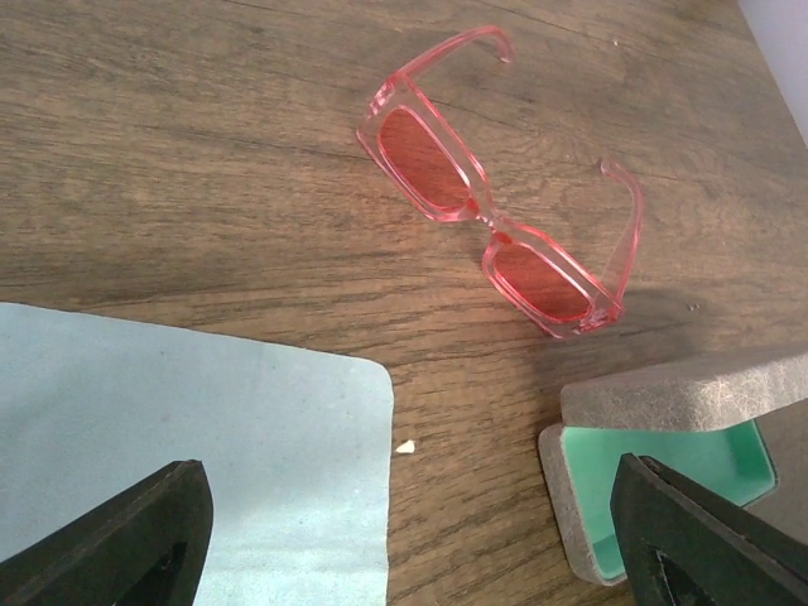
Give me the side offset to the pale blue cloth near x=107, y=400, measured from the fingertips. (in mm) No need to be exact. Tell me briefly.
Roughly 93 millimeters to the left.
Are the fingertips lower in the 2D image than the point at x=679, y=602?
No.
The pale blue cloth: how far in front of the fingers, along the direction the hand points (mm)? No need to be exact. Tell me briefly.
Around 52 millimeters to go.
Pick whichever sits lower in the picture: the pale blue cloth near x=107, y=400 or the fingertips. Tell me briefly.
In the picture, the fingertips appear lower than the pale blue cloth near x=107, y=400.
